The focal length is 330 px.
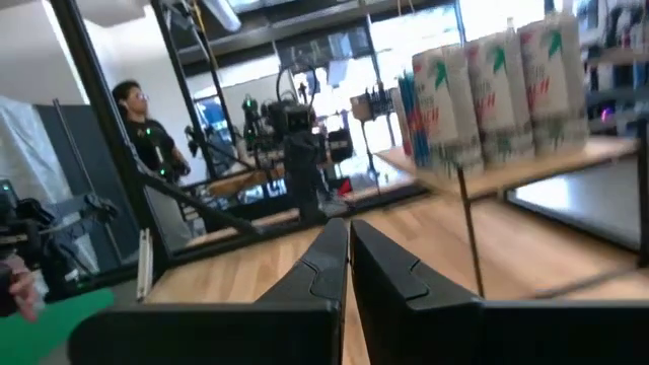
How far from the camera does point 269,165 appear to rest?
1.965ft

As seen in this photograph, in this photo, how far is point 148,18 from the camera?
10.057 ft

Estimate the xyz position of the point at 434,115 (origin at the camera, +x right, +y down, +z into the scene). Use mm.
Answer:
(123, -73, 367)

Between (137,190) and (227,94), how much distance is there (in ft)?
7.845

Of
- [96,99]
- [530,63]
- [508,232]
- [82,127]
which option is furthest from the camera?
[82,127]

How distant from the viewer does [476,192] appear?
13.04 inches

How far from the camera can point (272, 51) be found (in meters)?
3.419

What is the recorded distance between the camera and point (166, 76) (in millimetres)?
3138

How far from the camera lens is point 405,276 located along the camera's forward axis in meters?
0.068

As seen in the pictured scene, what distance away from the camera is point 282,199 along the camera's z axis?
1.884 m

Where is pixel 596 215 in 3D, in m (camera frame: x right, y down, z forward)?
(0.400, 0.051, 0.479)

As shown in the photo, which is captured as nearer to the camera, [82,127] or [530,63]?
[530,63]

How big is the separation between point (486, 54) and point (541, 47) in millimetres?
59

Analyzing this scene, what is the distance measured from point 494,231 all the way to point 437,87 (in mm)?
307

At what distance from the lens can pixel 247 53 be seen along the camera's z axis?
11.187ft

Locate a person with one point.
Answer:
(142, 128)

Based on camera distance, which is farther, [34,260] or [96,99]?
[34,260]

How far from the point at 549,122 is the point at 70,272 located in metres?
0.973
